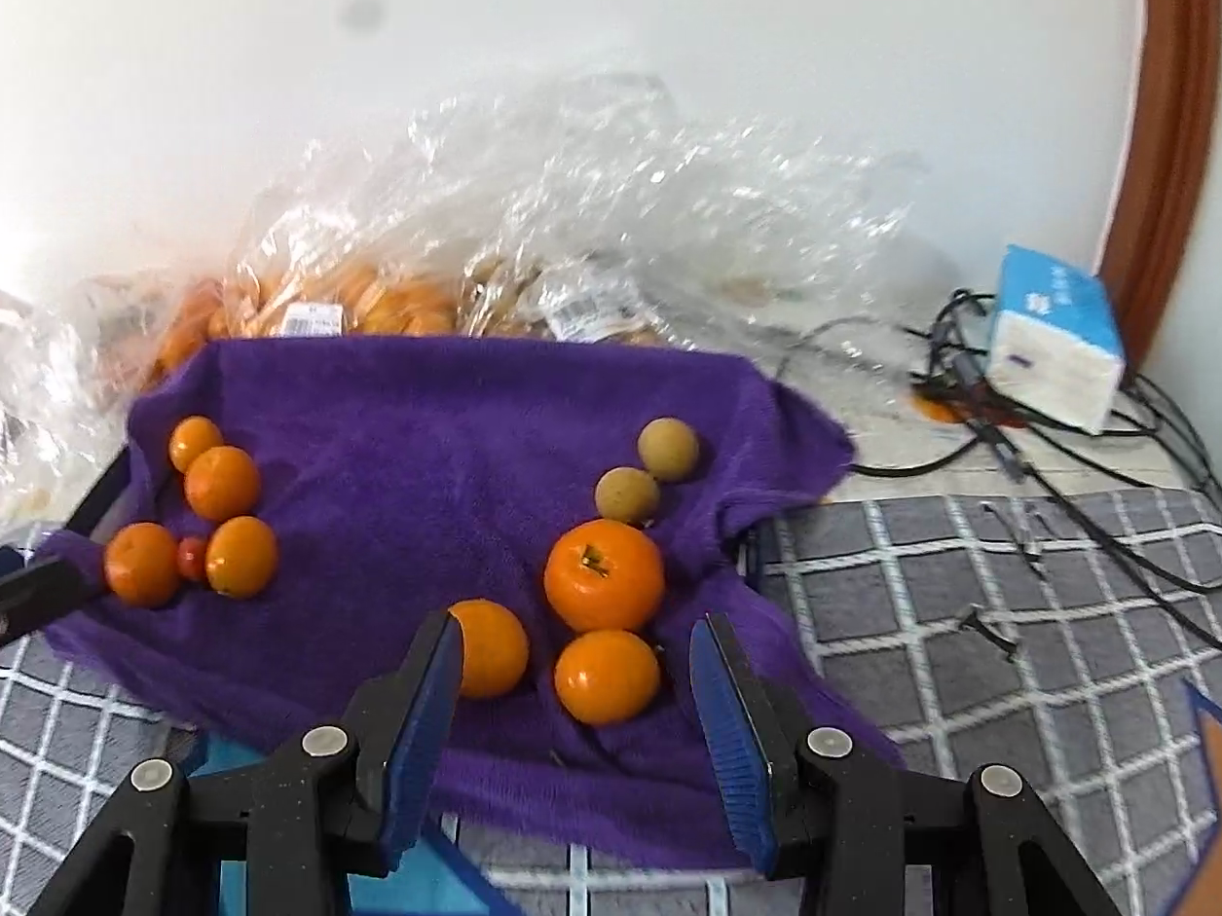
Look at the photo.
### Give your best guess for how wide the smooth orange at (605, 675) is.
3.3 cm.

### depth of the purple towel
27.6 cm.

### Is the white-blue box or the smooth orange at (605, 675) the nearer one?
The smooth orange.

